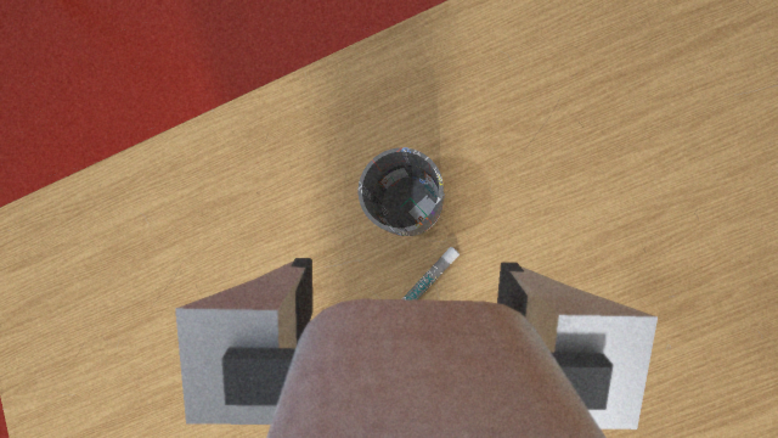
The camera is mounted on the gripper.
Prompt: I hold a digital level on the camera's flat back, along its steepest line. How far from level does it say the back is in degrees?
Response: 12

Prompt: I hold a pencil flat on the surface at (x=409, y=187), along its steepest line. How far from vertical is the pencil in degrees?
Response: 90

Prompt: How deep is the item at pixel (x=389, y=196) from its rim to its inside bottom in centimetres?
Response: 6.7

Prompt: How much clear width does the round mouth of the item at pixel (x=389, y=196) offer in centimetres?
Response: 6.1

